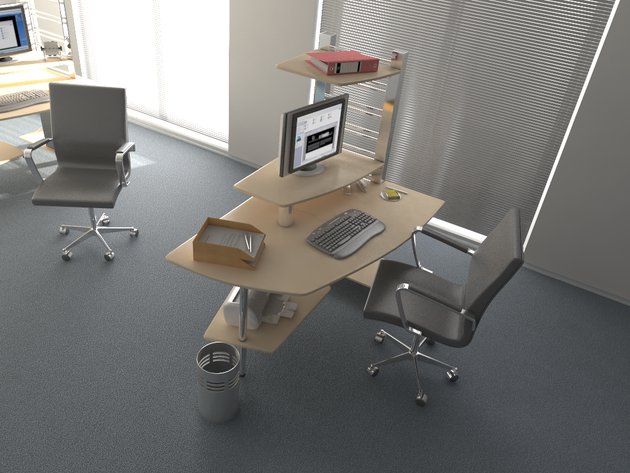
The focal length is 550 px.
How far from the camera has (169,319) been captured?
3.36 meters

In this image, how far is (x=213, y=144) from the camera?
531cm

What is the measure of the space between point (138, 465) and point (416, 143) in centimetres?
297

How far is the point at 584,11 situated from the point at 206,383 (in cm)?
308

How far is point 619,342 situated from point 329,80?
254 cm

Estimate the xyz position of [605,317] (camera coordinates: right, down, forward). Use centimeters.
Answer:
(201, 56, 377)

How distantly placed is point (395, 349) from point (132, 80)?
3936mm

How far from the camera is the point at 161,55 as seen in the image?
5.17 m

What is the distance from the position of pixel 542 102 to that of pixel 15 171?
421 centimetres

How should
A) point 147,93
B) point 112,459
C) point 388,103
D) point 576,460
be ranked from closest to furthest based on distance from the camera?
point 112,459
point 576,460
point 388,103
point 147,93

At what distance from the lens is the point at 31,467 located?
2490mm

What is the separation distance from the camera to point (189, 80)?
5139 mm

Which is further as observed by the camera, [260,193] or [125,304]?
[125,304]

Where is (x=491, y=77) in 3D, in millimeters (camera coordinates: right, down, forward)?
(1216, -1097, 3764)

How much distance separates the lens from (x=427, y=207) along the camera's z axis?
3.33m

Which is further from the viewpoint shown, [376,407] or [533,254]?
[533,254]

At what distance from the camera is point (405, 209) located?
129 inches

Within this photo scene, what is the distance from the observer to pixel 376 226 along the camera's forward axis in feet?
10.0

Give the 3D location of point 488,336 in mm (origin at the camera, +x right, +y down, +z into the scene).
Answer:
(1115, 641, 3500)

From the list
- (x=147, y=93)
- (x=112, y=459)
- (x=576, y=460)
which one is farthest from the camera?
(x=147, y=93)

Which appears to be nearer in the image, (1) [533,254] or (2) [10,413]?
(2) [10,413]

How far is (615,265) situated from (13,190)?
4619mm

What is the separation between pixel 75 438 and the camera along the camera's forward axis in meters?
2.63
